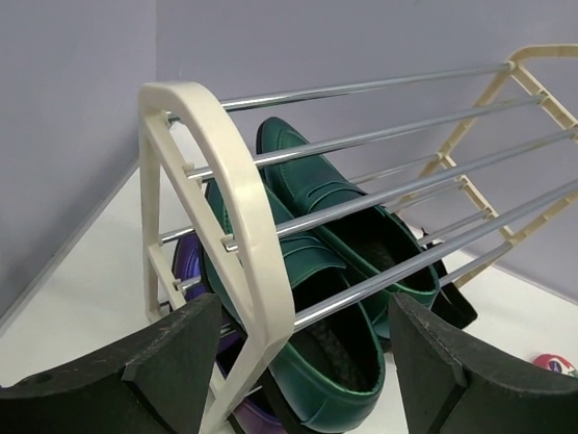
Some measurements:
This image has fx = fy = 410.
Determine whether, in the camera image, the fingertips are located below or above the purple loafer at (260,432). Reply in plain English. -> The fingertips appear above the purple loafer at (260,432) in the camera image.
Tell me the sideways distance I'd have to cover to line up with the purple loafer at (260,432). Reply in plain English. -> The side-to-side move that centers the gripper on the purple loafer at (260,432) is 59 mm left.
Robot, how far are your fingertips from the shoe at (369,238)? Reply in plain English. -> Measured from the fingertips, the shoe at (369,238) is 266 mm away.
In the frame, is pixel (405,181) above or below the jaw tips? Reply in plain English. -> In the frame, pixel (405,181) is above the jaw tips.
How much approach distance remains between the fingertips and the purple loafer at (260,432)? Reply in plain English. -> The fingertips would draw even with the purple loafer at (260,432) after a forward move of 46 mm.
